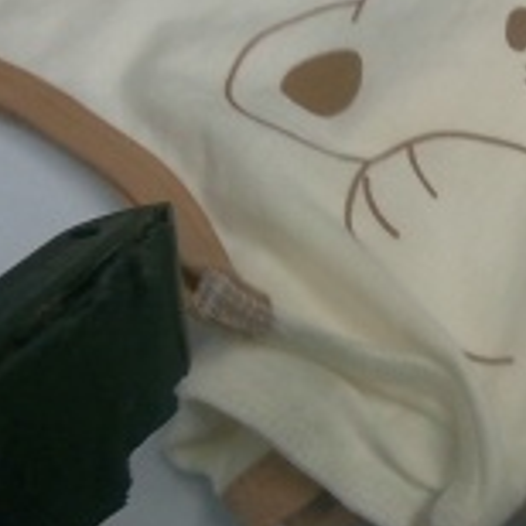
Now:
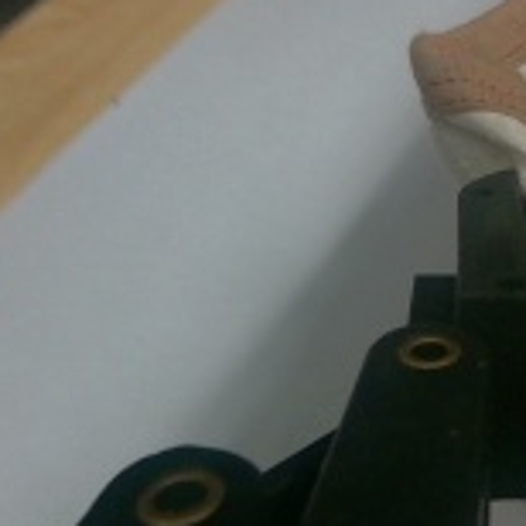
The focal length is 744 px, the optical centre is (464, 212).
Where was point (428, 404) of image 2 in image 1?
on the gripper
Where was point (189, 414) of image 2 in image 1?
out of view
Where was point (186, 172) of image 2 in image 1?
out of view
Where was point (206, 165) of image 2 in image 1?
out of view
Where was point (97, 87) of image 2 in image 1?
out of view
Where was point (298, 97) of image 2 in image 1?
out of view
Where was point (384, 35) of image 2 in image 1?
out of view
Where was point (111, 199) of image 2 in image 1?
out of view
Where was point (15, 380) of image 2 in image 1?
out of view
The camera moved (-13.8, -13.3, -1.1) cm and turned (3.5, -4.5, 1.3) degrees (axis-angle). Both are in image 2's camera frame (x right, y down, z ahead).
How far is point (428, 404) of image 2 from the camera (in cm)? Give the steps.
Same point in image 1: it moves with the camera, so can't triangulate
Depth by eye ≈ 6.6 cm
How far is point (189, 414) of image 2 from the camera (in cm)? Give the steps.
Same point in image 1: out of view, so can't triangulate
Depth by eye ≈ 23.6 cm
